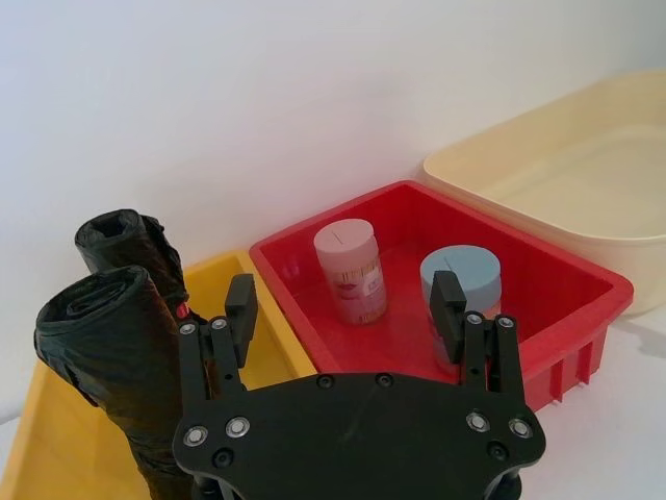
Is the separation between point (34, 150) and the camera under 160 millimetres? no
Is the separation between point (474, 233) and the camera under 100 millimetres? no
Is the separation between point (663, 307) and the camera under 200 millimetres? no
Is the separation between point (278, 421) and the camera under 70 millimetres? no
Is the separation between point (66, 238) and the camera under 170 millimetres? no
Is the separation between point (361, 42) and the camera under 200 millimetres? no
